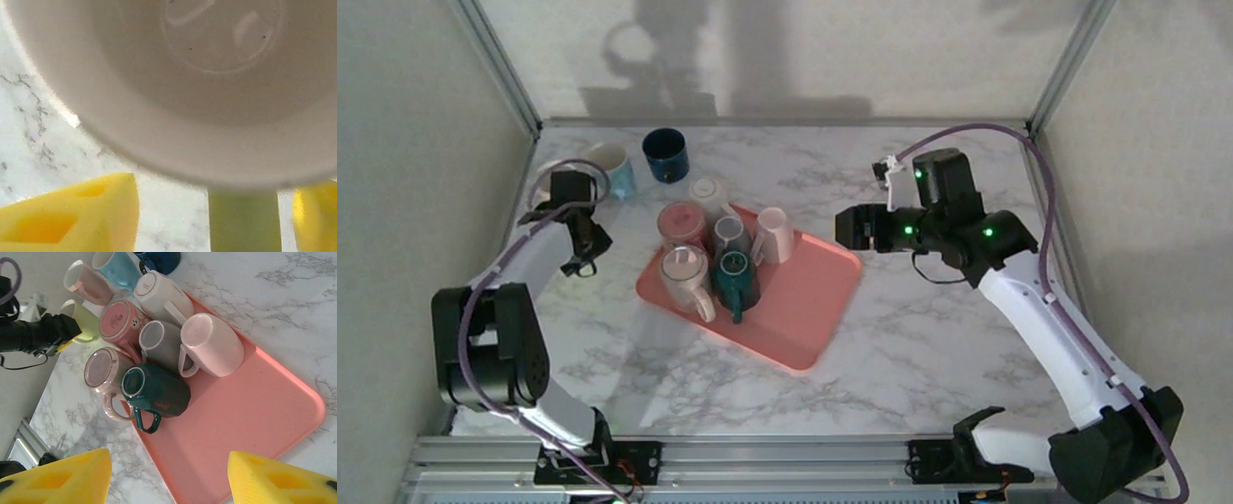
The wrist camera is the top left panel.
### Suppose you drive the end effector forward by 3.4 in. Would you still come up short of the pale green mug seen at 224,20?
no

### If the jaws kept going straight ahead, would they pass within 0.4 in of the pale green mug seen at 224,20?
no

